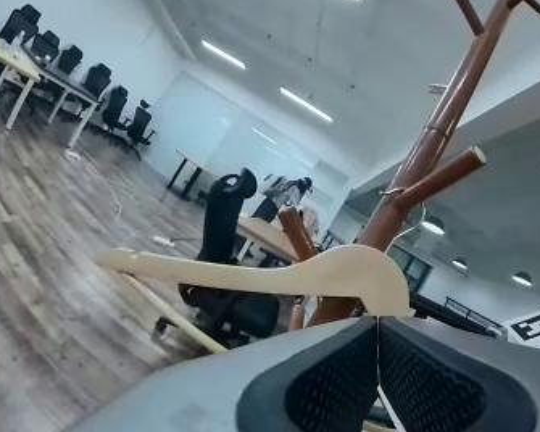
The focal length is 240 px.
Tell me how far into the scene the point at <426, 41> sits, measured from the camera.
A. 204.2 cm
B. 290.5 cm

A

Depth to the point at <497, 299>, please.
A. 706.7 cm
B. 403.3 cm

B

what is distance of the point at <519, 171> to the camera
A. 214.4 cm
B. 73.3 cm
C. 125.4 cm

A

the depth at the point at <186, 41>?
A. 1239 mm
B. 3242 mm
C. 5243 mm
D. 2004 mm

C

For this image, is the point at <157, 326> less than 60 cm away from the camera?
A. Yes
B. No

B

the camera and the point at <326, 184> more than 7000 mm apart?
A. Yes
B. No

B

